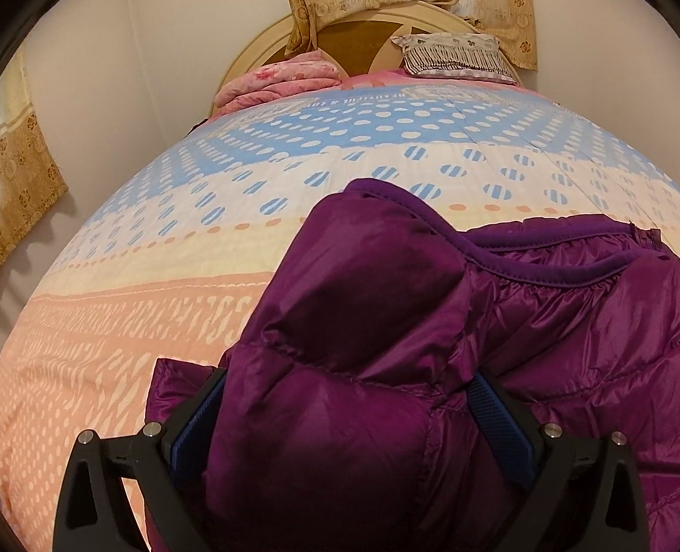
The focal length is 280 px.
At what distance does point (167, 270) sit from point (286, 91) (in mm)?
1049

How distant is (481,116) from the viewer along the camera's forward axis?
0.419 m

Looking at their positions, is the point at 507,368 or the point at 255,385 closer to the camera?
the point at 255,385

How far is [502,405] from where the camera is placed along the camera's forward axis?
0.070 meters

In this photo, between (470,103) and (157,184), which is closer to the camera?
(157,184)

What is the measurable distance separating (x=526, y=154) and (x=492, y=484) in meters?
0.368

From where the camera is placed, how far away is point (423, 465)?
71 millimetres

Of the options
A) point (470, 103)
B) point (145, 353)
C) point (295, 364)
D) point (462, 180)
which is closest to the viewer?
point (295, 364)

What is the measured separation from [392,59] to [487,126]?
1207 millimetres

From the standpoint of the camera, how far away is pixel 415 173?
255mm

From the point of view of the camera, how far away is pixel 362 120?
439mm

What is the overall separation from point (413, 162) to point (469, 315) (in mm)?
228

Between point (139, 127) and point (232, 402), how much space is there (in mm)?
2157

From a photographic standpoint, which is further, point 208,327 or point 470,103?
point 470,103

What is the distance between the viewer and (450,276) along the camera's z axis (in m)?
0.094

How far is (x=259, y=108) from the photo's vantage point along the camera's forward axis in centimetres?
83.8

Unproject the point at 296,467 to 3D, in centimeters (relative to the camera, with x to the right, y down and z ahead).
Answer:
(-1.2, 5.3, 6.3)

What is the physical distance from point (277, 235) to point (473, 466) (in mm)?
198

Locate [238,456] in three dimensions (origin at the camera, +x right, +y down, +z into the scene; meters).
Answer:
(-0.029, 0.050, 0.062)

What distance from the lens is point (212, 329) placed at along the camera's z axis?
16.1 cm

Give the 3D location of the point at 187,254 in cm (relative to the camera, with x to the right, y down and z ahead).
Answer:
(-13.9, -2.0, 22.6)

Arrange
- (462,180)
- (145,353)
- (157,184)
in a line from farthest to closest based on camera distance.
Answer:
1. (157,184)
2. (462,180)
3. (145,353)

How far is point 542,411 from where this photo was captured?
8.0cm
